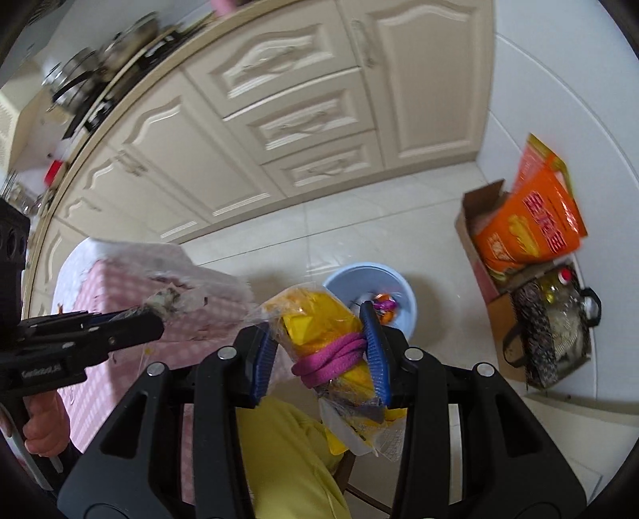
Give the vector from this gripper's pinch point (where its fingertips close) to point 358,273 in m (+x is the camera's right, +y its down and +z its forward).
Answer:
(0.093, 0.035, 0.502)

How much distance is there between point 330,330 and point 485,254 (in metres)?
0.713

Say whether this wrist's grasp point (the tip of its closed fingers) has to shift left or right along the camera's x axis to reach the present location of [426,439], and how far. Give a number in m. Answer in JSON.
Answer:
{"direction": "right", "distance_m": 0.024}

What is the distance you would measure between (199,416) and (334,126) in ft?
2.491

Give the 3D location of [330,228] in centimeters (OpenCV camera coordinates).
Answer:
(3.5, -6.9, 97.1)

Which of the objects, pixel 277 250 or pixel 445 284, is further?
pixel 277 250

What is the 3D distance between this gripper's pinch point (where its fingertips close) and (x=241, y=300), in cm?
39.5

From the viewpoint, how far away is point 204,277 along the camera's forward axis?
42.1 centimetres

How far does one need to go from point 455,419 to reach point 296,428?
1.894 feet

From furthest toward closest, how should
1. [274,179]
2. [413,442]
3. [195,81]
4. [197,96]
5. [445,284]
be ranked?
[274,179] > [445,284] > [197,96] > [195,81] > [413,442]

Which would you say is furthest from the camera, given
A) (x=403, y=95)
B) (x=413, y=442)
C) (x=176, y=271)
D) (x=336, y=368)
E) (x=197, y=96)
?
(x=403, y=95)

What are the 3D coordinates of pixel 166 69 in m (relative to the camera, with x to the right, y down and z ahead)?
(-0.388, -0.442, 0.403)

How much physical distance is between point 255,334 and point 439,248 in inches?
32.91

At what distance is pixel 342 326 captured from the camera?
106 millimetres

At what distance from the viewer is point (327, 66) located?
0.498m

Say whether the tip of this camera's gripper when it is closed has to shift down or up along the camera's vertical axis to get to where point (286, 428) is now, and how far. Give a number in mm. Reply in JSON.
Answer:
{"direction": "down", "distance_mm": 254}

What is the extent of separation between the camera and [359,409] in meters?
0.094

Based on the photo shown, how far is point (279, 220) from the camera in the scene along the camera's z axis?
1068 mm

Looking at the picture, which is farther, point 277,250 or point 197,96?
point 277,250

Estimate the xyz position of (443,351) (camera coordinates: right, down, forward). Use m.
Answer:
(0.388, 0.337, 0.668)

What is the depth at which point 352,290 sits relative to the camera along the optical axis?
2.348 feet

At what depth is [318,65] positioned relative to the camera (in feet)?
1.622

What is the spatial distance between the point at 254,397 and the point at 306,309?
1.88 inches

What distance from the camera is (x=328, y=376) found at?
9.6cm

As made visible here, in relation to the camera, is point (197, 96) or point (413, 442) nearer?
point (413, 442)

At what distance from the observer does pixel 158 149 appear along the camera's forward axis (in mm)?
638

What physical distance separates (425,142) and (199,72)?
2.448ft
